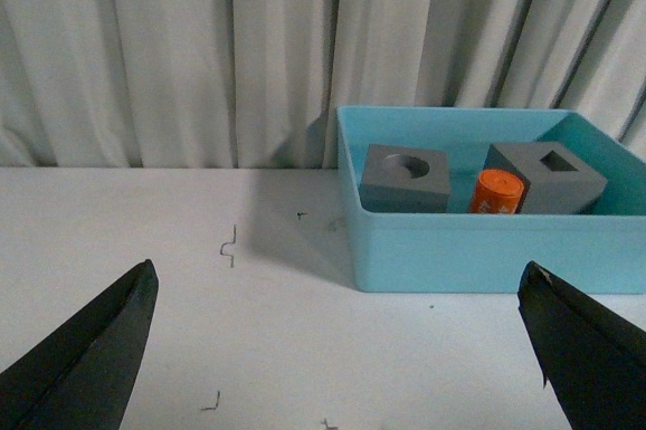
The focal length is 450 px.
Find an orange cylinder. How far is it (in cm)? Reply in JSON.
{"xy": [497, 189], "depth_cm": 44.8}
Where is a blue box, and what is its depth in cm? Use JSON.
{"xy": [465, 264], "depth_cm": 41.6}
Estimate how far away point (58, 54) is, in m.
0.535
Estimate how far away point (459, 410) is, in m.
0.342
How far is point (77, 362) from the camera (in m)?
0.069
